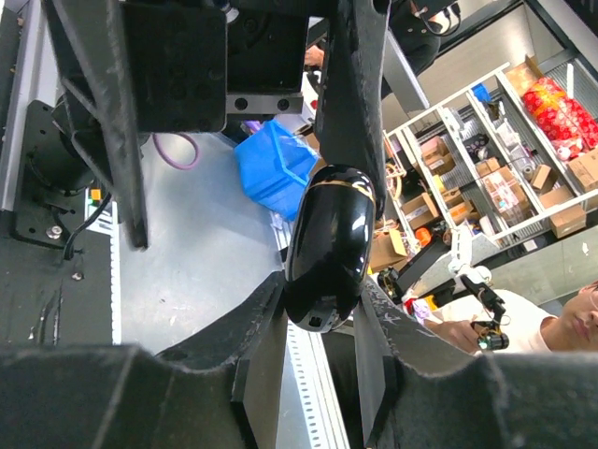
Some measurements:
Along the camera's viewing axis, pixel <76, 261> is 464 mm out.
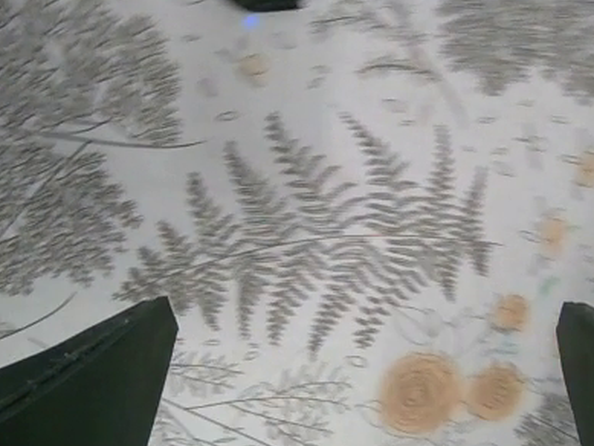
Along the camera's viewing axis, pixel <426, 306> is 284 mm out.
